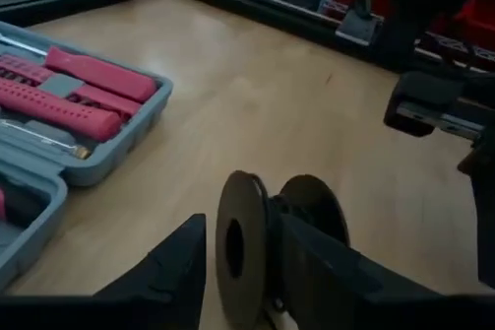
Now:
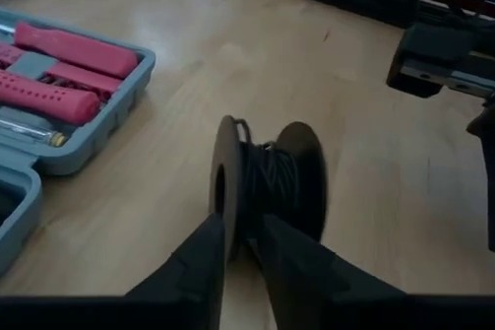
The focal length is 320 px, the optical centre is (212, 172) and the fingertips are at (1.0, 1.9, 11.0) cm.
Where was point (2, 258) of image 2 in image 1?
[26, 258]
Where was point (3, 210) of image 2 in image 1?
[29, 213]
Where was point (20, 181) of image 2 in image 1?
[47, 188]
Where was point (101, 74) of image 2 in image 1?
[123, 97]
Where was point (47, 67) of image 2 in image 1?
[74, 88]
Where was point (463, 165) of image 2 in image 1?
[455, 202]
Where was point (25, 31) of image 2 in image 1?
[57, 55]
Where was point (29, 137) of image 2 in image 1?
[56, 148]
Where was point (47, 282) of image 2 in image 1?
[64, 284]
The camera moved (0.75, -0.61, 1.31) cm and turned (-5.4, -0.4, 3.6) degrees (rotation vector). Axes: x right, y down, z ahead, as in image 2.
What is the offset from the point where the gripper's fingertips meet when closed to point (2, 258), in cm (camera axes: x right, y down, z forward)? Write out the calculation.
Same point in image 1: (26, 258)
Lens distortion: small
Corrected for the turn = (26, 258) rotated by (5.4, 0.4, -3.6) degrees = (38, 237)
Disparity in x = 38 − 2 = 36 px
Pixels from centre = 38 − 212 = -174 px
Depth = (focal length × move right − pixels from centre × move ahead) ÷ disparity = (320 × 0.75 − (-174) × 1.31) ÷ 36 = (240 − (-227.94)) ÷ 36 = 467.94 ÷ 36 = 13.0 cm
Right of the camera = (x − centre x) × depth ÷ focal length = (2 − 212) × 13.0 ÷ 320 = -8.5 cm
Down from the camera = (y − centre y) × depth ÷ focal length = (258 − 172) × 13.0 ÷ 320 = 3.5 cm
From the fingertips = (right, down, depth) − fingertips = (-8.5, 3.5, 13.0) − (1.0, 1.9, 11.0) = (-9.5, 1.6, 2.0) cm
Between the fingers? no
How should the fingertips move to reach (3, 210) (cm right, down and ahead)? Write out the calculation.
Same point in image 1: (29, 213)
Lens distortion: small
Corrected for the turn = (29, 213) rotated by (5.4, 0.4, -3.6) degrees = (36, 194)
Disparity in x = 36 − 3 = 33 px
Pixels from centre = 36 − 212 = -176 px
Depth = (focal length × move right − pixels from centre × move ahead) ÷ disparity = (320 × 0.75 − (-176) × 1.31) ÷ 33 = (240 − (-230.56)) ÷ 33 = 470.56 ÷ 33 = 14.3 cm
Right of the camera ≈ -9.5 cm
Down from the camera ≈ 1.7 cm
From the fingertips = (right, down, depth) − fingertips = (-9.5, 1.7, 14.3) − (1.0, 1.9, 11.0) = (-10.5, -0.2, 3.3) cm
Between the fingers? no
